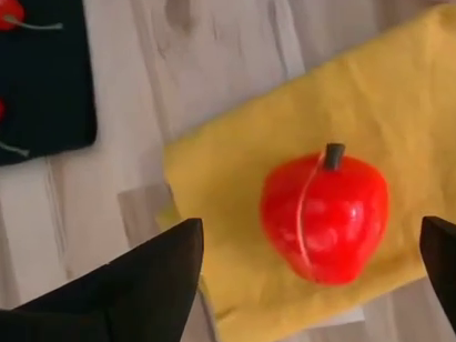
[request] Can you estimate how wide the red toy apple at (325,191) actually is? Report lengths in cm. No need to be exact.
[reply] 6 cm
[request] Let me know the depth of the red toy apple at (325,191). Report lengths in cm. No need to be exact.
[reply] 15 cm
